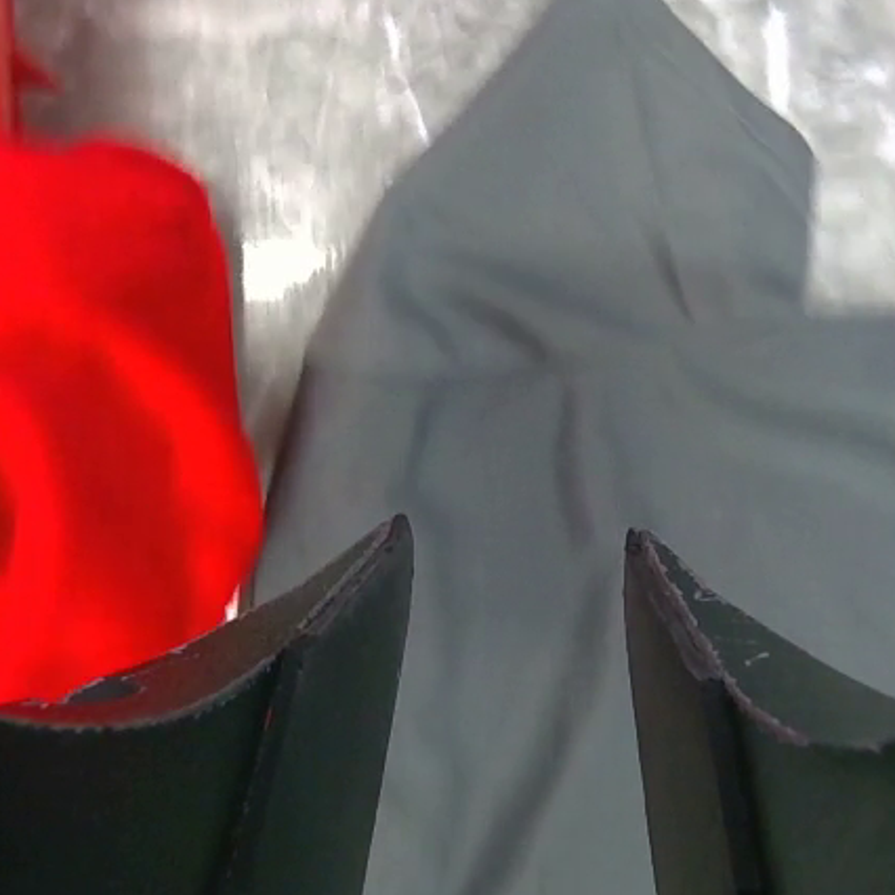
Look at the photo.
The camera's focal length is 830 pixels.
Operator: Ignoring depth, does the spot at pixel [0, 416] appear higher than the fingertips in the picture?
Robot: yes
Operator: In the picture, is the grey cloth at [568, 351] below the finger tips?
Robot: no
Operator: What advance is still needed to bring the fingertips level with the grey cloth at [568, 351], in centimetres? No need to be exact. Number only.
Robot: 12
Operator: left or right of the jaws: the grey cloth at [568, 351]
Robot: right
